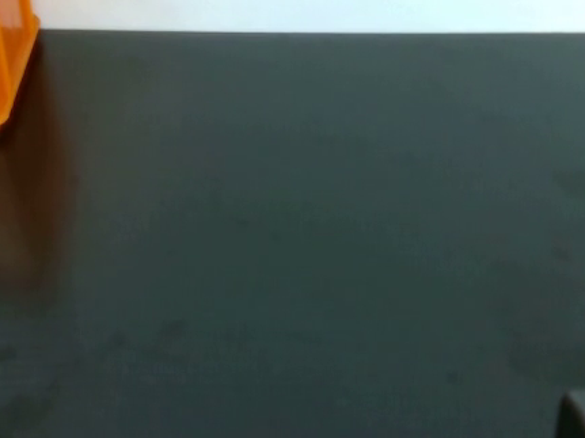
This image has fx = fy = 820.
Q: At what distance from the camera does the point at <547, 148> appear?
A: Approx. 509 millimetres.
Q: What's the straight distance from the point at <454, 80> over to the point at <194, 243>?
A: Approx. 240 millimetres.
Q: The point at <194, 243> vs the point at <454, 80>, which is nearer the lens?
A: The point at <194, 243>.
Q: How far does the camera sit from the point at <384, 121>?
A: Approx. 522 millimetres.
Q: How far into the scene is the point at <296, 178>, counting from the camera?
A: Approx. 471 millimetres.
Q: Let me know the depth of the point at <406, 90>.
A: Approx. 553 millimetres.
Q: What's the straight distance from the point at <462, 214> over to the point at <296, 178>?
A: Approx. 95 millimetres.
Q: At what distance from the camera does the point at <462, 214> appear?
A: Approx. 454 millimetres.
